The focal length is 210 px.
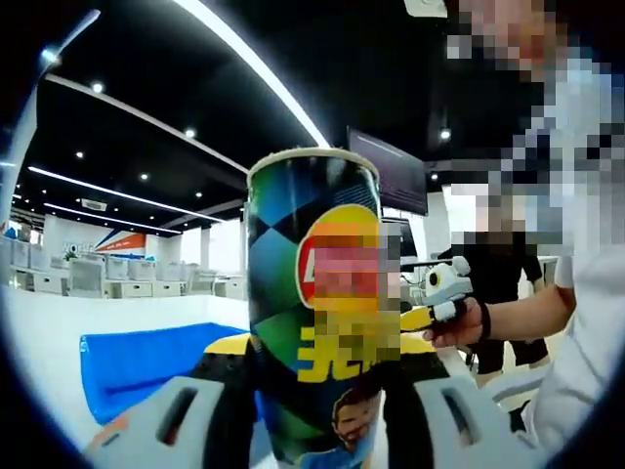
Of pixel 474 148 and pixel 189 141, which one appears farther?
pixel 474 148

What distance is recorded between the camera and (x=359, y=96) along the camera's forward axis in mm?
2031

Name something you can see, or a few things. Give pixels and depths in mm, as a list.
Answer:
- chip container (317, 313): 71 mm

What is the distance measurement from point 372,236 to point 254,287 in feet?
0.171

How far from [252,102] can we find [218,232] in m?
4.610

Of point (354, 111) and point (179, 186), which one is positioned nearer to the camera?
point (354, 111)

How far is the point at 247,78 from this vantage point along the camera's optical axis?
66.98 inches

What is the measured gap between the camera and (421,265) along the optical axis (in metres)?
0.721

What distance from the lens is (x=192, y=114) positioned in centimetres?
205.6

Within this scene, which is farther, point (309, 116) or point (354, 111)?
point (354, 111)

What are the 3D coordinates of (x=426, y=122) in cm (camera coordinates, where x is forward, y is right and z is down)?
(232.2, 153.4, -165.6)

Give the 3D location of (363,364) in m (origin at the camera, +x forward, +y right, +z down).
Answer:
(0.072, 0.018, 0.052)

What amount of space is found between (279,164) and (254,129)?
10.306 feet

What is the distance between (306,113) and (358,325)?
7.732 ft

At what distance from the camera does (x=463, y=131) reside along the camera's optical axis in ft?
7.537

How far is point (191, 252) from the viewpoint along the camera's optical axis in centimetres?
566.9

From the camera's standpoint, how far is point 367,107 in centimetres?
222.0

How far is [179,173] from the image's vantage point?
3356 millimetres
